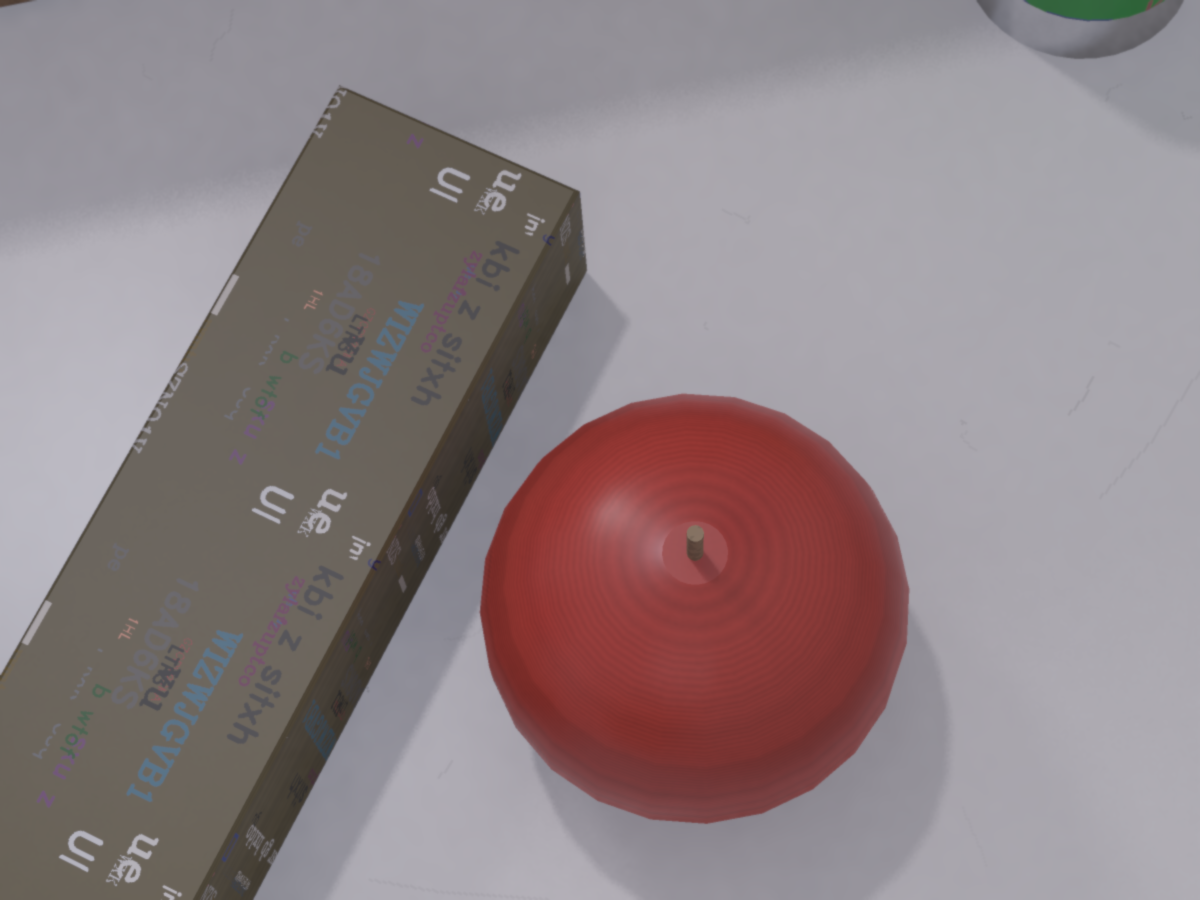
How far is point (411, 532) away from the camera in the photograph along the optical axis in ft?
1.424

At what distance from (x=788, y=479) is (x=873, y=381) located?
0.072m

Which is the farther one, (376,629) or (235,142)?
(235,142)

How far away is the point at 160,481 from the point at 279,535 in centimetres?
2.2

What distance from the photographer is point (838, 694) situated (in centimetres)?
39.9

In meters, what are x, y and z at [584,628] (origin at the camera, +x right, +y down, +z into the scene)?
(-0.002, 0.027, 0.395)

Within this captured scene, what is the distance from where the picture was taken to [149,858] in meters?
0.408

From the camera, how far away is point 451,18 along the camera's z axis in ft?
1.619

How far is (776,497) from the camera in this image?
398 millimetres

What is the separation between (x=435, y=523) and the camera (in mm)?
448

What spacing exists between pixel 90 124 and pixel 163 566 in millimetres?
106

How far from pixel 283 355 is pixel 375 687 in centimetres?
6.1

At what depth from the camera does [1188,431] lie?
0.464 meters

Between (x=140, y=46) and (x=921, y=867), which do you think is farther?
(x=140, y=46)

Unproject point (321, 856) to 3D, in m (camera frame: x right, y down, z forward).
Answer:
(-0.047, 0.069, 0.444)

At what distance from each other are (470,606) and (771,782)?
76mm

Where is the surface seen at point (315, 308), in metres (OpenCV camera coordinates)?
(-0.047, -0.023, 0.436)

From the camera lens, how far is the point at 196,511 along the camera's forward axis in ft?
1.397

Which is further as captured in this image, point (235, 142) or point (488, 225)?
point (235, 142)

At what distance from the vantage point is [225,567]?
1.387 feet

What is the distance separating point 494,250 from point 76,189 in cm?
9.3
